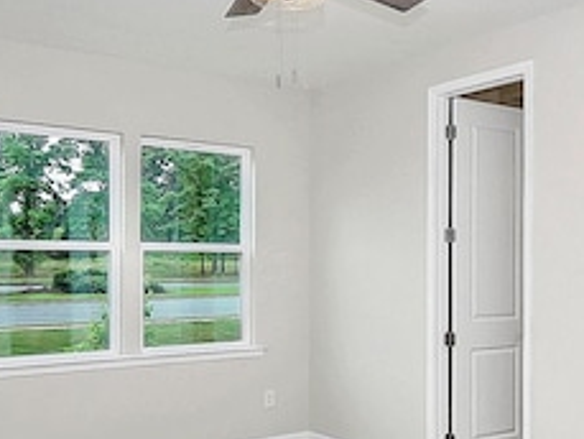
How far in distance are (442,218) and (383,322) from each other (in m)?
0.85

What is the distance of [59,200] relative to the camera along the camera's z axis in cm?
516

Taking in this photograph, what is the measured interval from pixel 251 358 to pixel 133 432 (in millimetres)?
969

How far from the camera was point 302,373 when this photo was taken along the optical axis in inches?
235

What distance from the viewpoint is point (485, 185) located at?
512cm

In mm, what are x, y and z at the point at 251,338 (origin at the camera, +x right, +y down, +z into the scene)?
(-280, 871, 5836)

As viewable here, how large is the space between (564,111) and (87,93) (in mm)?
2913

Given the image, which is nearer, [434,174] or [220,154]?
[434,174]

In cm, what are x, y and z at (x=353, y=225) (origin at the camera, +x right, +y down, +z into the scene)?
(44, 5, 562)

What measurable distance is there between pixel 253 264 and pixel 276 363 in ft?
2.46

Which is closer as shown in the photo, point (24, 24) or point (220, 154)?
point (24, 24)

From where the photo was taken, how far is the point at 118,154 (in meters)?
5.35

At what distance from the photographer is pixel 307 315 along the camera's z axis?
603 centimetres

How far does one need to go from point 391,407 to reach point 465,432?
0.52 metres

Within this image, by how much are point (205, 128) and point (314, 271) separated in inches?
51.6

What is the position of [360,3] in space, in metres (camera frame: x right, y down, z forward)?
(0.36, -1.07, 4.10)

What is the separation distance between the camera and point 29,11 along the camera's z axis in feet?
14.4

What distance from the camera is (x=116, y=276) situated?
17.4 ft

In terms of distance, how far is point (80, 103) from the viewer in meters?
5.19

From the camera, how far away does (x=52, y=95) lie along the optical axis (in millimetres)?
5106
